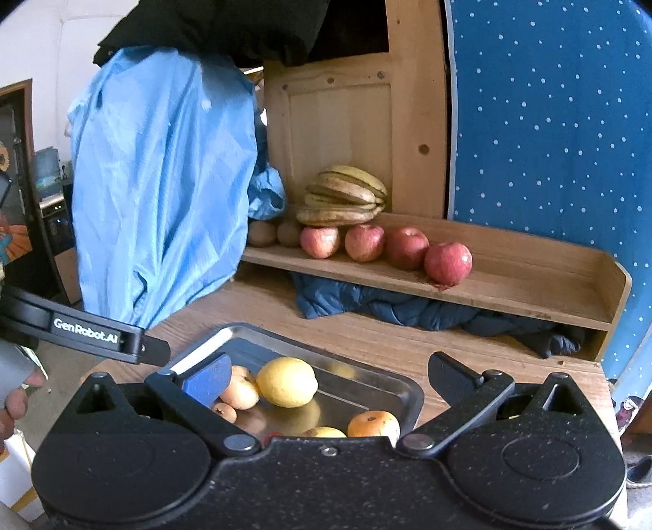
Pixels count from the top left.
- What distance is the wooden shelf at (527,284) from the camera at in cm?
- 39.9 centimeters
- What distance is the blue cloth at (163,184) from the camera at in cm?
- 41.9 centimeters
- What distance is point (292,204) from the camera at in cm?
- 58.4 centimeters
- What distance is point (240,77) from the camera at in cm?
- 49.1 centimeters
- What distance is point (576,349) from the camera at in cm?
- 32.8 centimeters
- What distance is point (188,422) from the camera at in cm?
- 6.0 centimeters
